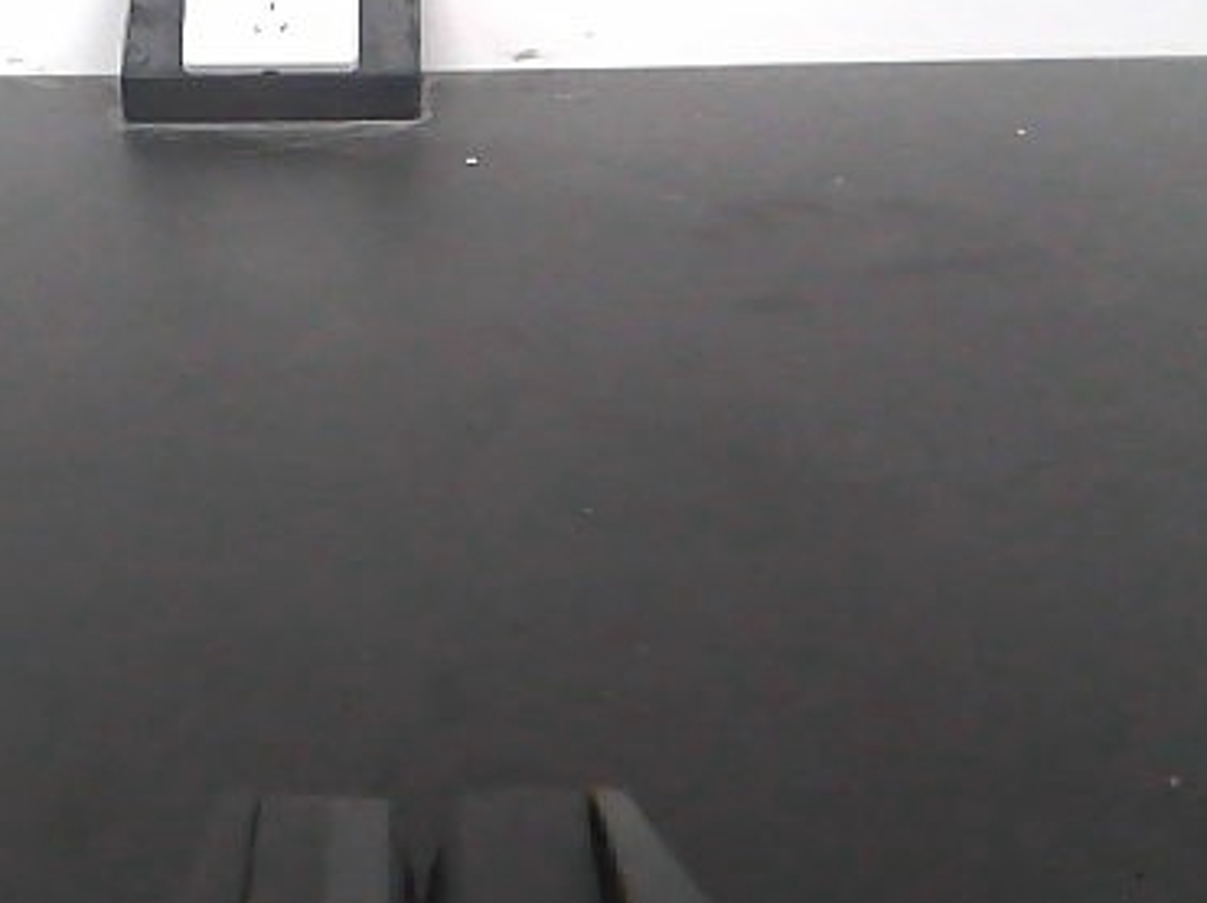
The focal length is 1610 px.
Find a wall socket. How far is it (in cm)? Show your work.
Location: (265, 4)
Opposite edges: (184, 6), (360, 6)
Size in the image = 360 - 184 = 176 px
Real size: about 8.7 cm
Distance from the camera = focal length * real size / size in the image = 1610 * 8.7 / 176 = 79.6 cm
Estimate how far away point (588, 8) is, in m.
0.849
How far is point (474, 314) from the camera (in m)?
0.584
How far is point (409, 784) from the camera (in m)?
0.361
